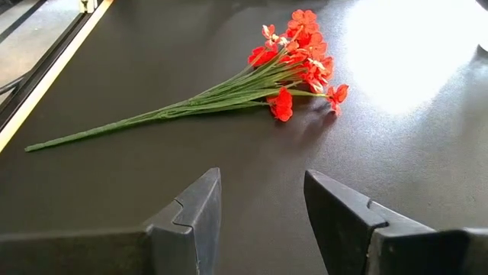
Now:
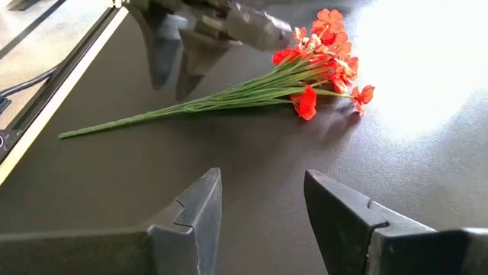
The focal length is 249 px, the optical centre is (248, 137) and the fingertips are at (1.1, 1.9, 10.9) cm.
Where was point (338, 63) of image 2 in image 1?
[311, 62]
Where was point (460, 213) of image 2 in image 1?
[433, 206]
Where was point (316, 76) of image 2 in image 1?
[292, 77]
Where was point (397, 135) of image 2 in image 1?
[372, 133]
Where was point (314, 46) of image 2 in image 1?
[285, 44]
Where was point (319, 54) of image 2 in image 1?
[294, 55]
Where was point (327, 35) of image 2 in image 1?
[302, 35]
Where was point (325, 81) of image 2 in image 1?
[299, 81]
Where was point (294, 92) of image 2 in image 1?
[270, 93]
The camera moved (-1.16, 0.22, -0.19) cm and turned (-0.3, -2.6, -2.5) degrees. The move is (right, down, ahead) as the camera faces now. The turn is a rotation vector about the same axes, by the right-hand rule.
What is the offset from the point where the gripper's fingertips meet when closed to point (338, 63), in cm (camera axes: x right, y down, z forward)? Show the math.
Same point in image 1: (311, 62)
Lens distortion: small
Without the rotation = (311, 62) rotated by (0.3, 2.6, 2.5) degrees = (327, 63)
Disparity in x = 327 - 338 = -11 px
Pixels from centre = 327 - 248 = 79 px
Depth = (focal length · move right - pixels from centre · move ahead) / disparity = (249 · (-1.16) - 79 · (-0.19)) / (-11) = (-288.84 - (-15.01)) / (-11) = -273.83 / (-11) = 24.9 cm
Right of the camera = (x - centre x) · depth / focal length = (338 - 248) · 24.9 / 249 = 9.0 cm
Down from the camera = (y - centre y) · depth / focal length = (63 - 137) · 24.9 / 249 = -7.4 cm
From the fingertips = (right, down, depth) - fingertips = (9.0, -7.4, 24.9) - (1.1, 1.9, 10.9) = (7.9, -9.3, 14.0) cm
Is that point where the fingertips would close? no
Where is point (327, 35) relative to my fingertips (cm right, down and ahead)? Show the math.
Same point in image 1: (302, 35)
Lens distortion: small
Without the rotation = (302, 35) rotated by (0.3, 2.6, 2.5) degrees = (319, 35)
Disparity in x = 319 - 327 = -8 px, too small to triangulate
Depth ≈ 25.8 cm
Right of the camera = (x - centre x) · depth / focal length = (327 - 248) · 25.8 / 249 = 8.2 cm
Down from the camera = (y - centre y) · depth / focal length = (35 - 137) · 25.8 / 249 = -10.6 cm
From the fingertips = (right, down, depth) - fingertips = (8.2, -10.6, 25.8) - (1.1, 1.9, 10.9) = (7.1, -12.5, 14.9) cm
Is that point where the fingertips would close? no
